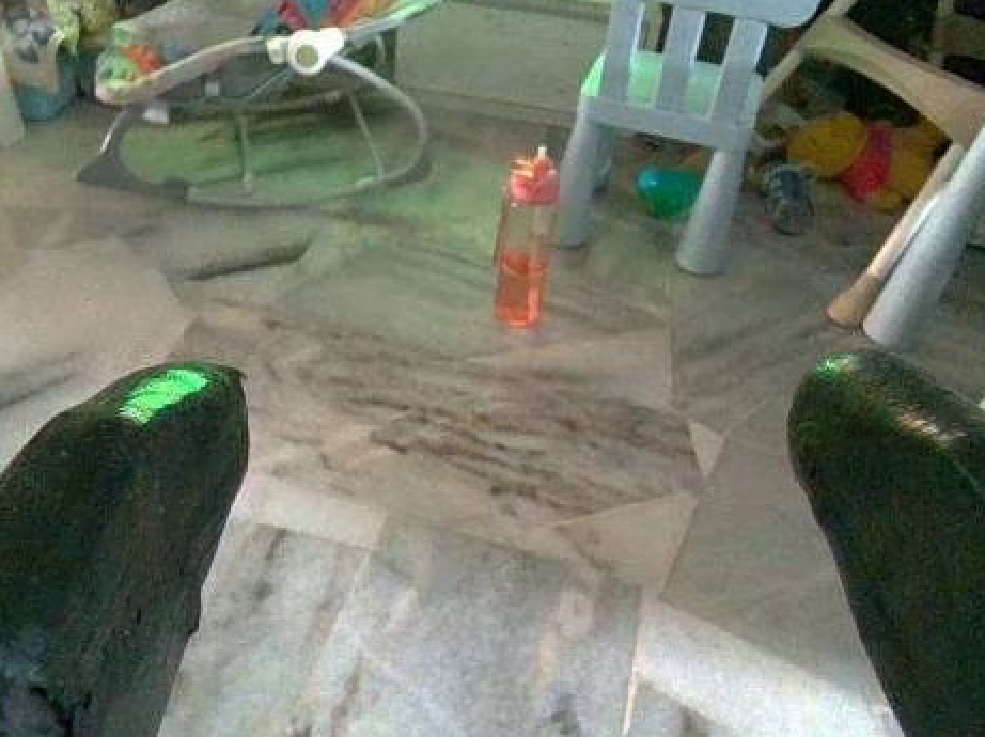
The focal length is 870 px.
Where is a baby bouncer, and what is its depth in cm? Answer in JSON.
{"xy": [255, 48], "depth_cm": 144.6}
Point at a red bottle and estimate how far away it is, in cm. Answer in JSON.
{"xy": [530, 191], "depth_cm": 121.4}
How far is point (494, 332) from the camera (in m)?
1.334
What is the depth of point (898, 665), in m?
0.083
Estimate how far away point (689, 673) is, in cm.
90.7
